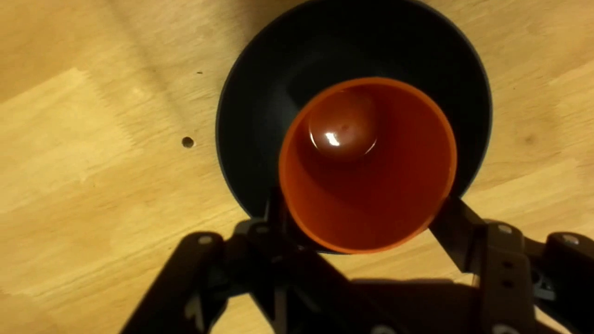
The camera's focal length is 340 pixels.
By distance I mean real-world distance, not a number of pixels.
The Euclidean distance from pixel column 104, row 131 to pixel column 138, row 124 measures 0.028 m.
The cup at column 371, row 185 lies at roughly 0.201 m from the camera.
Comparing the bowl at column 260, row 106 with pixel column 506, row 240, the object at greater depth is the bowl at column 260, row 106.
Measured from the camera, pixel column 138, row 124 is 0.268 m away.
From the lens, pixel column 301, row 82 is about 0.251 m away.
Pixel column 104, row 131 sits 0.270 m from the camera.
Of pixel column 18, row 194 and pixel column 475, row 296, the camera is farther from pixel column 18, row 194.
